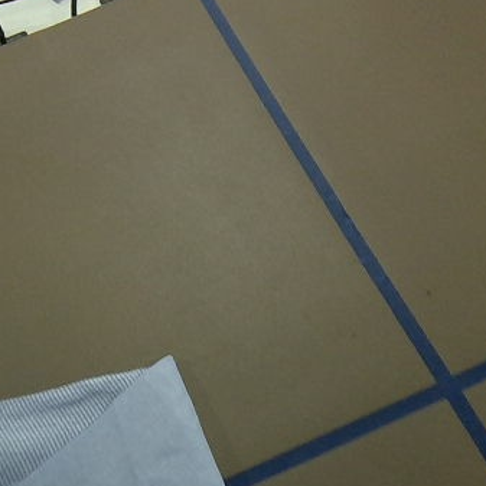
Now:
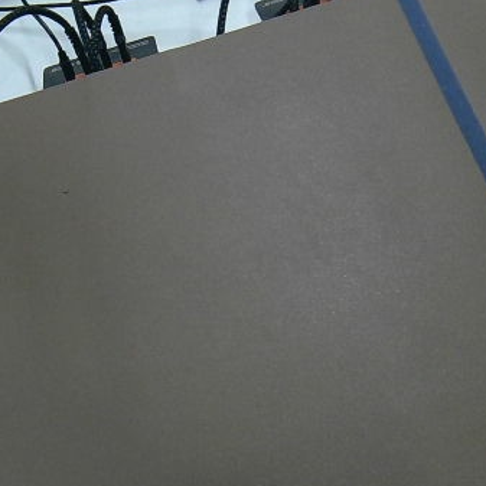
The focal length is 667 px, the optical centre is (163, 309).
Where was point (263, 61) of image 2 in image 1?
[104, 32]
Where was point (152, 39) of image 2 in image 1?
[24, 33]
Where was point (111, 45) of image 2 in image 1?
out of view
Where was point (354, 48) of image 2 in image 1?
[164, 17]
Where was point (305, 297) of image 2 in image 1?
[148, 177]
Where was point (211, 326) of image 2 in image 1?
[89, 204]
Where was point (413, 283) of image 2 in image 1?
[215, 158]
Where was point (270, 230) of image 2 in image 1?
[121, 139]
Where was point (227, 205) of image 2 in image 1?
[90, 128]
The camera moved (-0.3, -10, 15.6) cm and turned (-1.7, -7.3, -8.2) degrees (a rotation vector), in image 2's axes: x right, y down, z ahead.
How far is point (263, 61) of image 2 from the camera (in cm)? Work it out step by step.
Match in image 1: (104, 32)
Lens distortion: small
Corrected for the turn = (104, 32) rotated by (1.7, 7.3, 8.2) degrees = (231, 9)
Disparity in y = 9 - 61 = -52 px
Pixels from centre = 9 - 309 = -300 px
Depth = (focal length * move down - pixels from centre * move ahead) / disparity = (667 * (-10) - (-300) * 15.6) / (-52) = (-6670 - (-4680)) / (-52) = -1990 / (-52) = 38.3 cm
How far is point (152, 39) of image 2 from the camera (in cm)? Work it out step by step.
Match in image 1: (24, 33)
Lens distortion: small
Corrected for the turn = (24, 33) rotated by (1.7, 7.3, 8.2) degrees = (151, 3)
Disparity in y = 3 - 39 = -36 px
Pixels from centre = 3 - 309 = -306 px
Depth = (focal length * move down - pixels from centre * move ahead) / disparity = (667 * (-10) - (-306) * 15.6) / (-36) = (-6670 - (-4773.6)) / (-36) = -1896.4 / (-36) = 52.7 cm
